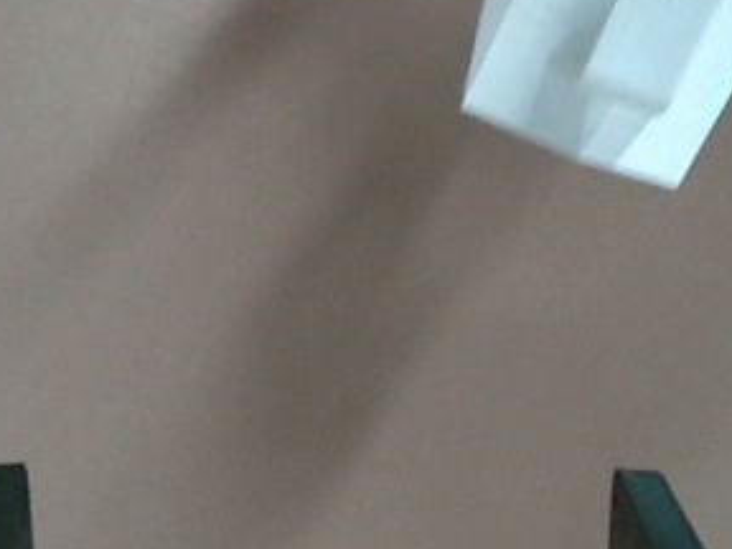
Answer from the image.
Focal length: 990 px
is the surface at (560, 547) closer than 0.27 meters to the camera no
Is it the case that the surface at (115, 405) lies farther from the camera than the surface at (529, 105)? yes
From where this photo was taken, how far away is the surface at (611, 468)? 0.624 meters
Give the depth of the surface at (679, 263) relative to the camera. 0.643 meters
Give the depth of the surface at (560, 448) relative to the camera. 0.616 meters
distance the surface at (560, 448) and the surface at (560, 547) 0.058 meters
